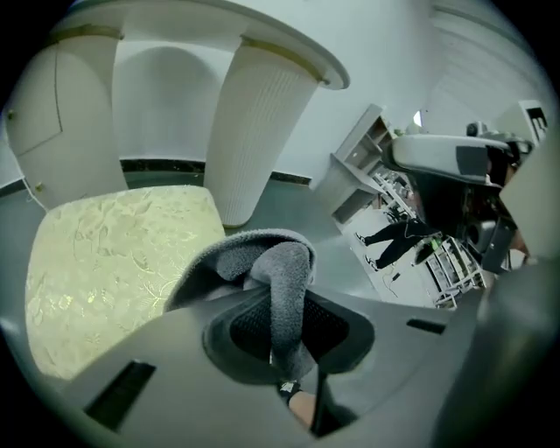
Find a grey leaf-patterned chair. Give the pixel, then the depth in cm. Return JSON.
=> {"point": null, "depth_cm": null}
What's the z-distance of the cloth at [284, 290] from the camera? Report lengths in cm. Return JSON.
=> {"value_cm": 8.2}
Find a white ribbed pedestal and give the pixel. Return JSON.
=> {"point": [263, 132]}
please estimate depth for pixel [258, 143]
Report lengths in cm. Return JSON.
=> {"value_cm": 37.0}
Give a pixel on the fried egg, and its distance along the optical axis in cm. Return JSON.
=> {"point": null, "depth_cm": null}
